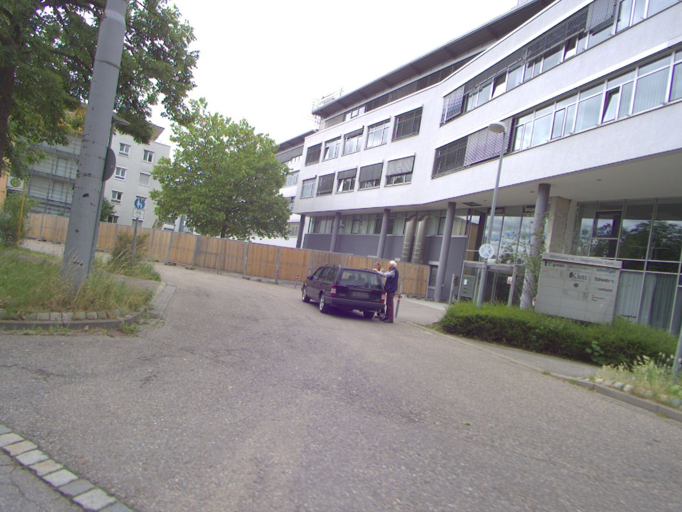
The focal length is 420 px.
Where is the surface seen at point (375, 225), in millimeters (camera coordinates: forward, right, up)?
(37264, 3008, 2553)

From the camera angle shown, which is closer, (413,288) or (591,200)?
(591,200)

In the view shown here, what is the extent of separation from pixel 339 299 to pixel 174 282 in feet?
23.9

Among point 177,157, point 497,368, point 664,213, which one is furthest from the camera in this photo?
point 177,157

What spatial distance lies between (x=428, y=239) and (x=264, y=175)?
15.5 meters

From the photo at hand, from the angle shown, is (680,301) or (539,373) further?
(680,301)

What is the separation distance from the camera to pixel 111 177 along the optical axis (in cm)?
724

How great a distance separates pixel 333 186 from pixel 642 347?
32.8 metres

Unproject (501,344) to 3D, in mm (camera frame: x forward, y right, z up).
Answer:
(11511, 4292, -2280)

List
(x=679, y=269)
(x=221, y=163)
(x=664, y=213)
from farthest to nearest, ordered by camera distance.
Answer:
1. (x=221, y=163)
2. (x=664, y=213)
3. (x=679, y=269)

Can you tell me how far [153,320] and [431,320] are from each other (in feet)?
33.5

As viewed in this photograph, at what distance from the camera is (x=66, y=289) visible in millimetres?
6634

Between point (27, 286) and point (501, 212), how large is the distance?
26.6 m

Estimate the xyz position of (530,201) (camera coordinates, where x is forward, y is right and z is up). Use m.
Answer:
(24.23, 10.54, 2.92)

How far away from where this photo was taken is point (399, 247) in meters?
34.0

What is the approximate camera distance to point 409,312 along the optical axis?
1759 centimetres

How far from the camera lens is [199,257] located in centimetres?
2668

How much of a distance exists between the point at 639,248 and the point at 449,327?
14861 millimetres

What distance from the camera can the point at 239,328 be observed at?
8281 millimetres

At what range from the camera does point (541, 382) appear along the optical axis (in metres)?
7.09

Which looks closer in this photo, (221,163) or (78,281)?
(78,281)

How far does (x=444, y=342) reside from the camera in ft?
33.4

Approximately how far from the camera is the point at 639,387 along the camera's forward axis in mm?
6749
